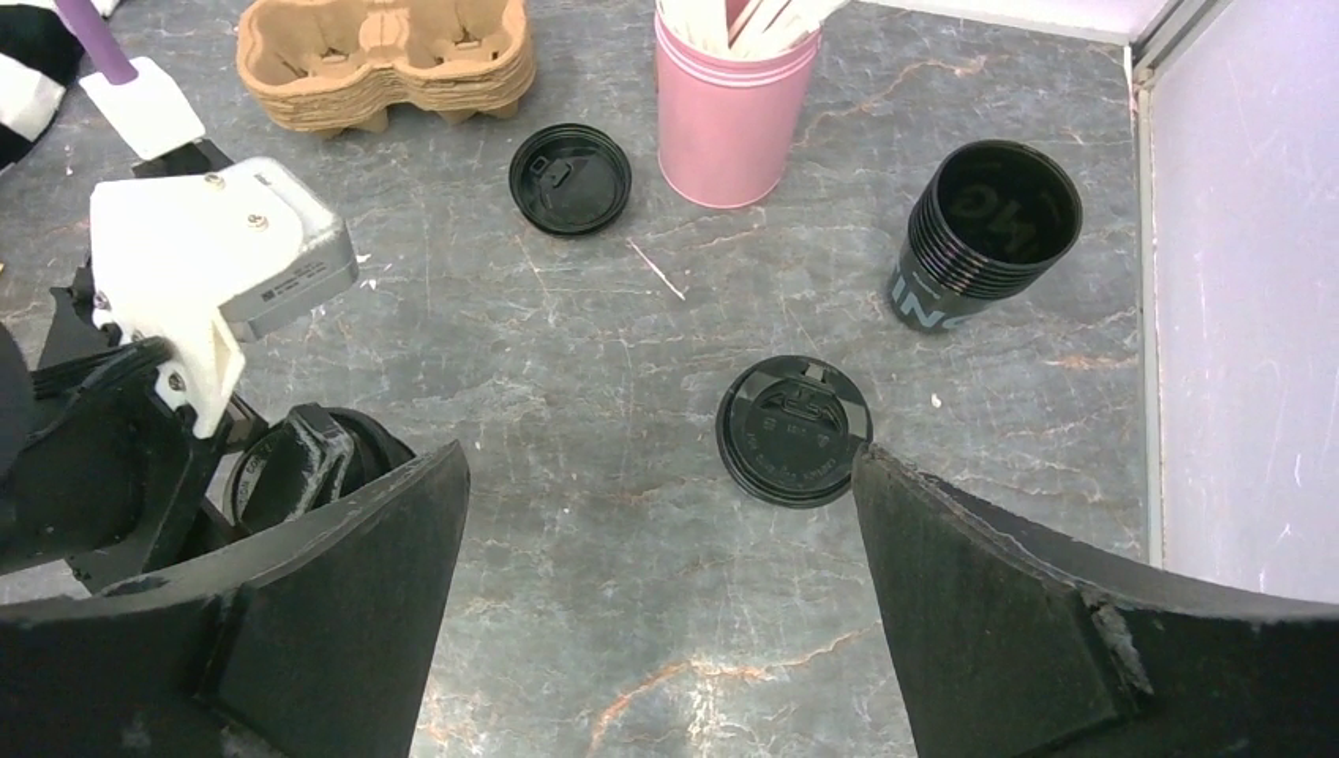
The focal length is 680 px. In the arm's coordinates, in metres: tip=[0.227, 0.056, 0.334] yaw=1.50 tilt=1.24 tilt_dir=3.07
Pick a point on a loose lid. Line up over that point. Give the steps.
Loose lid: pixel (570, 177)
Spot straight below the gripper: (663, 573)
Error right in the image ≈ -0.074 m
Error up in the image ≈ 0.300 m
Image right, in the arm's axes = (cos(yaw), sin(yaw)) = (cos(1.50), sin(1.50)) = (0.071, 0.997)
Image up, in the arm's axes = (-sin(yaw), cos(yaw)) = (-0.997, 0.071)
Move = error right * image right + error up * image up = -0.074 * (0.071, 0.997) + 0.300 * (-0.997, 0.071) = (-0.304, -0.052) m
Target = tip + move = (0.227, 0.056) + (-0.304, -0.052) = (-0.077, 0.004) m
Length of the move = sqrt((-0.304)^2 + (-0.052)^2) = 0.308 m
Lined up already (within 0.02 m)? 0.308 >= 0.02, so no
